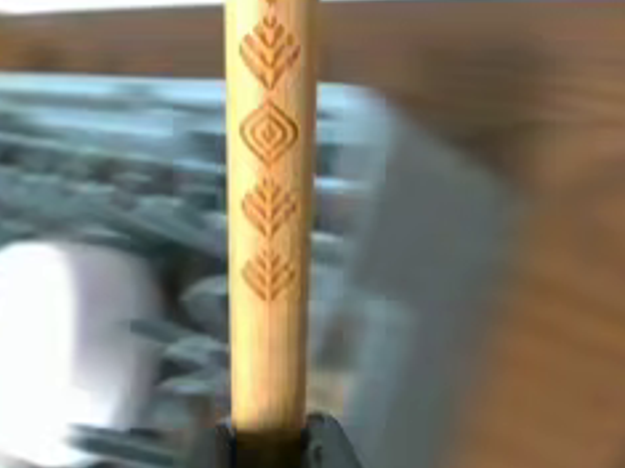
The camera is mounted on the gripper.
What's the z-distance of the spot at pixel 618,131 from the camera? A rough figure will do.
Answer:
0.37 m
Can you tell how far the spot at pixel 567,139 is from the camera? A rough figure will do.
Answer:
0.38 m
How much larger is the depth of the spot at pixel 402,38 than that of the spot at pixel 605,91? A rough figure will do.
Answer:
0.08 m
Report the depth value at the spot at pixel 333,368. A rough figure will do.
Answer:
0.32 m
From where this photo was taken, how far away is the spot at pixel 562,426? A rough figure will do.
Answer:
0.34 m
